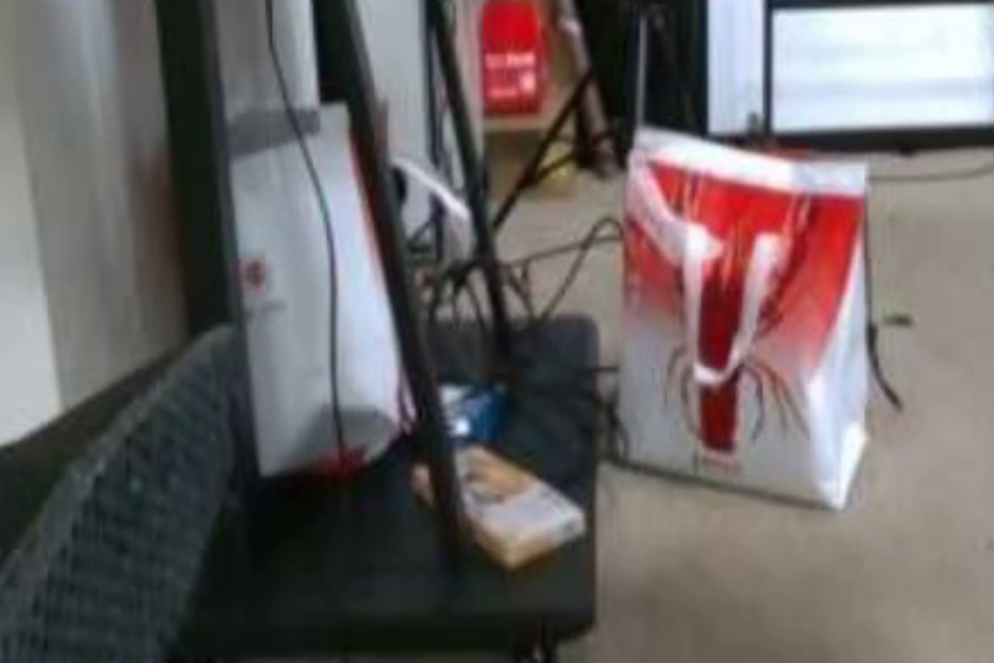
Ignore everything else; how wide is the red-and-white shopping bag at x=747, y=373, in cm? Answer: about 28.5 cm
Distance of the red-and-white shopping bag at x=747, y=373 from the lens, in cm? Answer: about 128.7 cm
